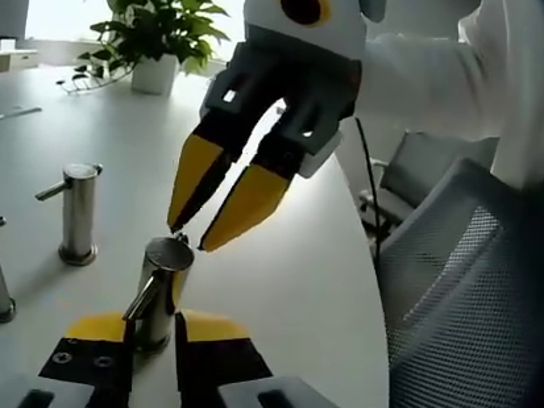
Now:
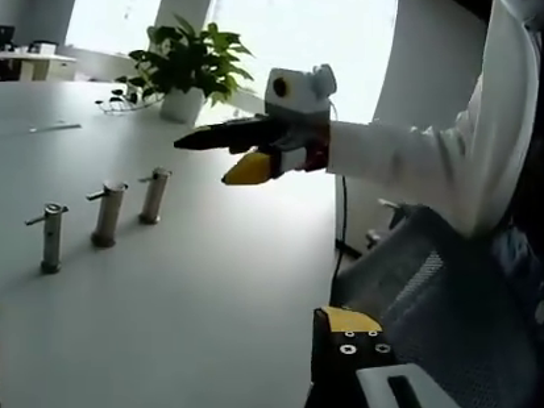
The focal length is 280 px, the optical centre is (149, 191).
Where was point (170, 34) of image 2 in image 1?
[134, 1]
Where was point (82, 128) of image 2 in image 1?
[43, 111]
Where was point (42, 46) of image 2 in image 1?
[2, 42]
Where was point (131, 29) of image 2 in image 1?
[90, 13]
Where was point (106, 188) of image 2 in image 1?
[67, 177]
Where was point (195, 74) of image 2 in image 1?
[166, 39]
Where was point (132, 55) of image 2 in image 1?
[94, 28]
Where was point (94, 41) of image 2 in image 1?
[54, 30]
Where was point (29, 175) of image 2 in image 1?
out of view
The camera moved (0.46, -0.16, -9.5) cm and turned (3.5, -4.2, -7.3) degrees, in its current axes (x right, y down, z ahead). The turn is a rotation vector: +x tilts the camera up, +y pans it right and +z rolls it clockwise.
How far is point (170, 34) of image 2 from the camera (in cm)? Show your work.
Match in image 1: (134, 1)
Lens distortion: too large to triangulate
Depth by eye ≈ 79.1 cm
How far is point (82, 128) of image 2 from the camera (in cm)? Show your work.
Match in image 1: (43, 111)
Lens distortion: too large to triangulate
Depth by eye ≈ 60.1 cm
